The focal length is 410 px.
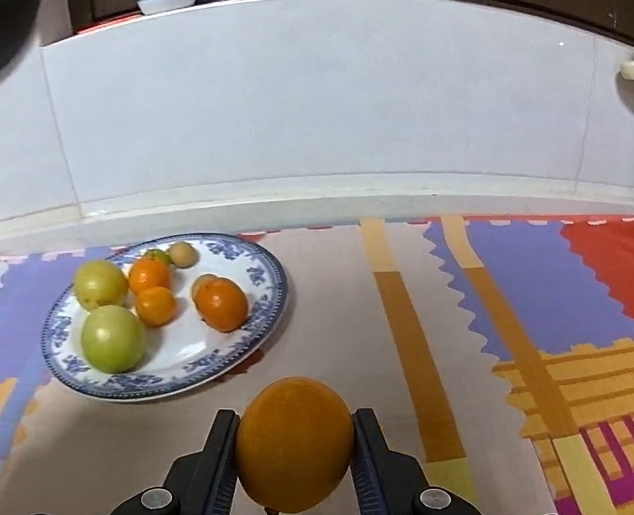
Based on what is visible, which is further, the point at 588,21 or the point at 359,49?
the point at 588,21

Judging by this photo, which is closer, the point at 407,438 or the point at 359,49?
the point at 407,438

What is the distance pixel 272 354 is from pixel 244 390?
37mm

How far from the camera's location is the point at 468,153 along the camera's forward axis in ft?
1.357

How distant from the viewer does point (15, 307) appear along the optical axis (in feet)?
1.139

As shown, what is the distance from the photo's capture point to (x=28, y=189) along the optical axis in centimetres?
39.2

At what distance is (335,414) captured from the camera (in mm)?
105

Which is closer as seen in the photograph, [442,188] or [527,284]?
[527,284]

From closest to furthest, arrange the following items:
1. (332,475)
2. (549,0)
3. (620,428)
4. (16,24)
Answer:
1. (332,475)
2. (620,428)
3. (16,24)
4. (549,0)

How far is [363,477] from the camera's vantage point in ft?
0.304

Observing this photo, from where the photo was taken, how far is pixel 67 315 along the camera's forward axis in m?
0.320

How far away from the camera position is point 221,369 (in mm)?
259

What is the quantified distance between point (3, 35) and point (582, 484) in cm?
59.4

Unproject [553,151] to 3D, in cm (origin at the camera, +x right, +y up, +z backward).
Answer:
(27.3, 13.0, -41.3)

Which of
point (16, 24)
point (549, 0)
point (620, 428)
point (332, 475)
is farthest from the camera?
point (549, 0)

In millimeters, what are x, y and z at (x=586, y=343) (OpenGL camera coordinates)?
(225, -64, -285)

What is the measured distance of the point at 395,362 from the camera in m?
0.280

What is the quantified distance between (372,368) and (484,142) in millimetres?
279

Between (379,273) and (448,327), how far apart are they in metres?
0.087

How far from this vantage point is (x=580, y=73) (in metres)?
0.359

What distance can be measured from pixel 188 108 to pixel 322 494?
36.7cm

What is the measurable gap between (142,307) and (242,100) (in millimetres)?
212

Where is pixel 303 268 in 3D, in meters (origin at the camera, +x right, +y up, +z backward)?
(-0.012, -0.010, -0.378)
